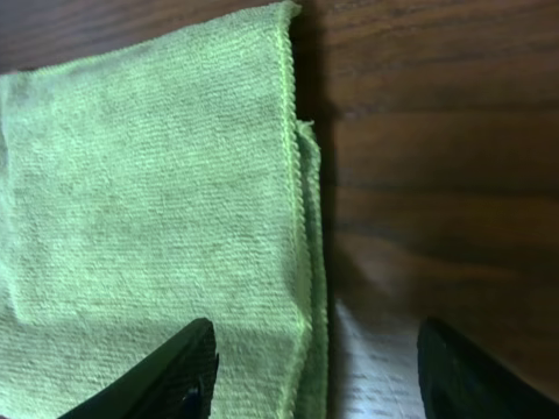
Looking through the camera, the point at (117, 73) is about 15.5 centimetres away.
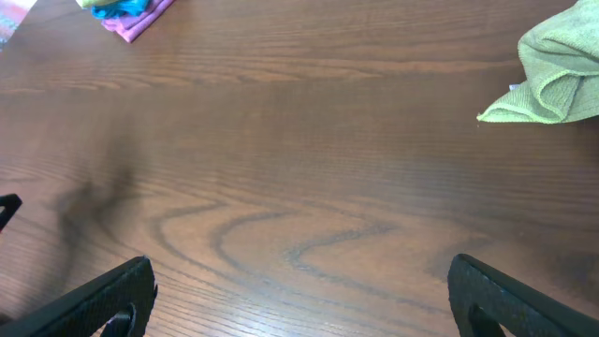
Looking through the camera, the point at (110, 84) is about 54.3 centimetres away.
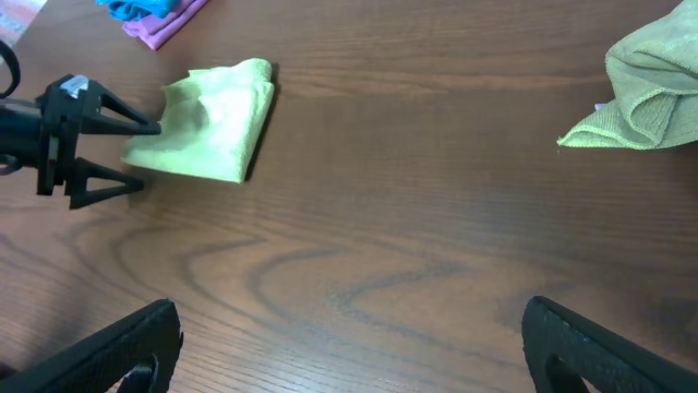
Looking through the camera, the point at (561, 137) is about 30.9 centimetres away.
